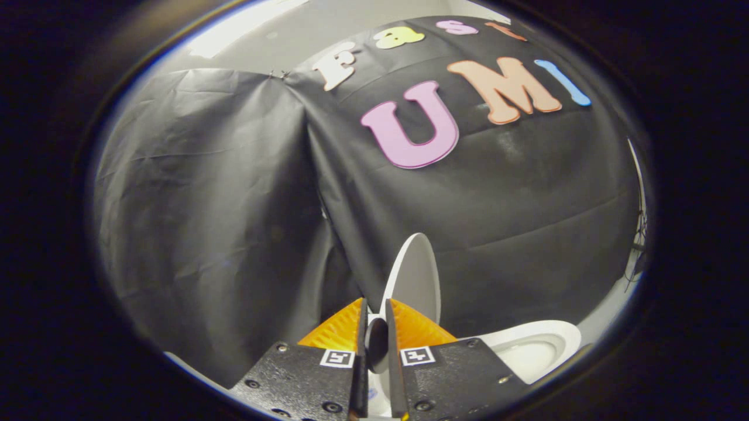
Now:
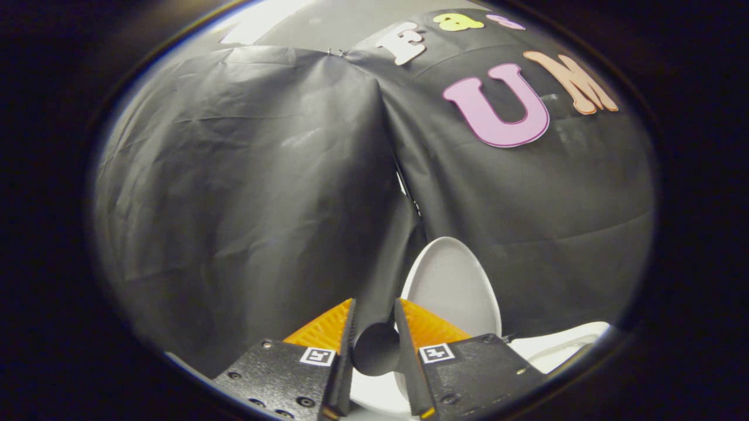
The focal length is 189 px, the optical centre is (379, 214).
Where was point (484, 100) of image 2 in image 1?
[397, 124]
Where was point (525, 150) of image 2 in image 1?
[433, 169]
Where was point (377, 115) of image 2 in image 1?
[300, 146]
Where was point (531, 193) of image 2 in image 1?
[439, 209]
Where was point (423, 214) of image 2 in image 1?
[339, 235]
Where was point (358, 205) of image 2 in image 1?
[280, 233]
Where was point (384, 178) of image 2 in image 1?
[305, 206]
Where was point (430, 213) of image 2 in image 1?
[345, 235]
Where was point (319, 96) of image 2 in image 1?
[251, 129]
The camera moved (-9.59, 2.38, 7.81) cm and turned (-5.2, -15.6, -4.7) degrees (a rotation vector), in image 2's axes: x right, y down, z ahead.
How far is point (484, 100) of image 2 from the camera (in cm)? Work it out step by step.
In image 1: (397, 124)
Lens distortion: too large to triangulate
Depth ≈ 39.2 cm
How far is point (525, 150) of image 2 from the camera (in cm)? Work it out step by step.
In image 1: (433, 169)
Lens distortion: too large to triangulate
Depth ≈ 35.9 cm
